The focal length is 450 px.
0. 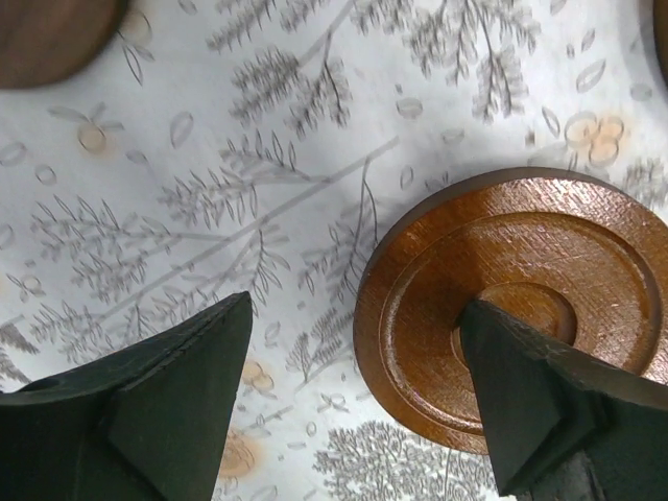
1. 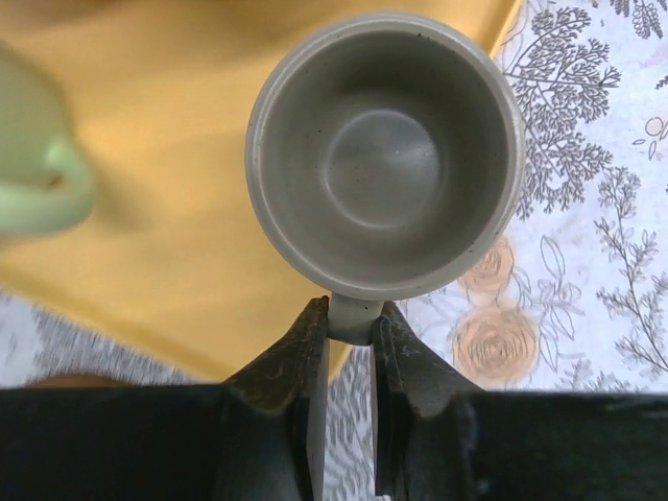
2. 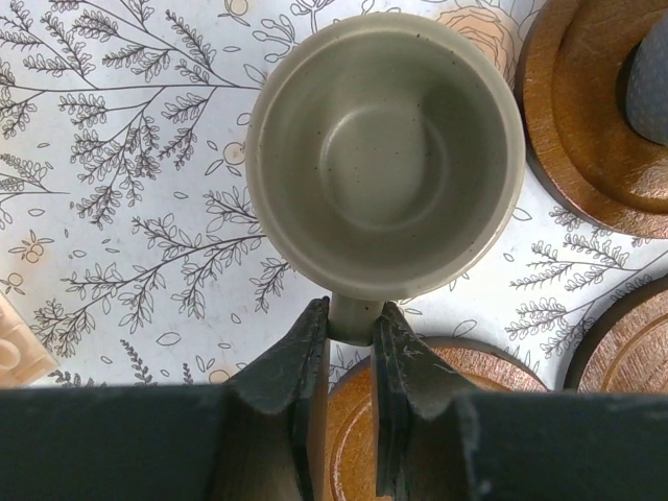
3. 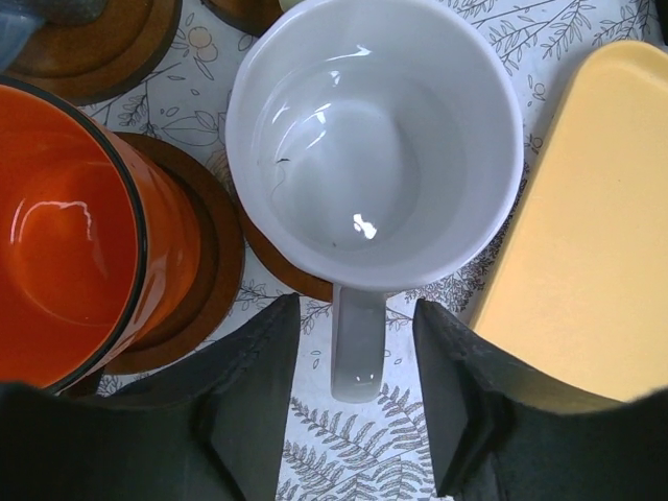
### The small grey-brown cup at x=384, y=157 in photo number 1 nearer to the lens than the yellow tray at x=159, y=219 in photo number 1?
yes

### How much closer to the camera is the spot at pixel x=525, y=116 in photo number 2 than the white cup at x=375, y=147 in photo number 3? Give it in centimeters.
6.4 cm

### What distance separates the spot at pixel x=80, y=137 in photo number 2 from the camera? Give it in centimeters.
about 18.4 cm

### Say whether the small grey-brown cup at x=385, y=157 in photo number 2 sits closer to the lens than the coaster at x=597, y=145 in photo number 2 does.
yes

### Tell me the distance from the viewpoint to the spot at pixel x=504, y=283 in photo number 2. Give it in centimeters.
about 17.5 cm

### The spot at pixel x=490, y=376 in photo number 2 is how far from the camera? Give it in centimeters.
about 16.9 cm

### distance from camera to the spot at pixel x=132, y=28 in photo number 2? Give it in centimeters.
about 17.6 cm

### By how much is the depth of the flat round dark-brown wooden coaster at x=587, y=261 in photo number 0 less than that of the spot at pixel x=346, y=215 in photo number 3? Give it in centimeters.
9.1 cm

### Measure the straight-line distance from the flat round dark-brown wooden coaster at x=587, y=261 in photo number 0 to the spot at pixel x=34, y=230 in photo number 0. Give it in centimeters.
about 18.3 cm

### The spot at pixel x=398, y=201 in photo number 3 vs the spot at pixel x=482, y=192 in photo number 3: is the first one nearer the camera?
no

